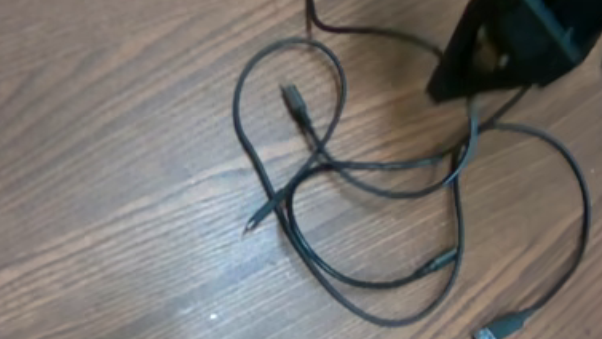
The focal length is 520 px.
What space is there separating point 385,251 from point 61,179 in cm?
23.9

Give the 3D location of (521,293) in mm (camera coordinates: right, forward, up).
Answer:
(174, 408, -98)

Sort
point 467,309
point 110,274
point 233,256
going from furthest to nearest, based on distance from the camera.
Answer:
point 467,309
point 233,256
point 110,274

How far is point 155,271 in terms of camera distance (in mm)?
350

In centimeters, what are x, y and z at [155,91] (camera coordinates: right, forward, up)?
(-10.8, 38.9, 5.7)

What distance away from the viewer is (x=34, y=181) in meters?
0.349

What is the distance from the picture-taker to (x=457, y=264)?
40.1 centimetres

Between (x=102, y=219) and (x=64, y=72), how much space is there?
0.113 metres

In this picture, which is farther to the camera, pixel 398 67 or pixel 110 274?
pixel 398 67

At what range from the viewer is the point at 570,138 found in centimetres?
46.4

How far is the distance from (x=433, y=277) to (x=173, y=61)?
0.258 meters

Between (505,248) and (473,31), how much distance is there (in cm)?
18.0

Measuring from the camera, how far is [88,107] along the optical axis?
0.373 m

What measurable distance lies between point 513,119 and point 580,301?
161 millimetres

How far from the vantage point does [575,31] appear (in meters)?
0.295

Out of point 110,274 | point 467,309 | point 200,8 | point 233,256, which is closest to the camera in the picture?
point 110,274

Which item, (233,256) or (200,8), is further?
(200,8)

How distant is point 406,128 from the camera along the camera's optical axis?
0.428 metres

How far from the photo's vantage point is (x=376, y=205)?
40.2 cm

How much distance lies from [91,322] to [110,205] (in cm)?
7.9

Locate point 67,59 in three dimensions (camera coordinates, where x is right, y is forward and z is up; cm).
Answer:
(-17.1, 38.1, 8.0)

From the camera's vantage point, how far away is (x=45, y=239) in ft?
1.114

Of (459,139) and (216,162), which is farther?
(459,139)
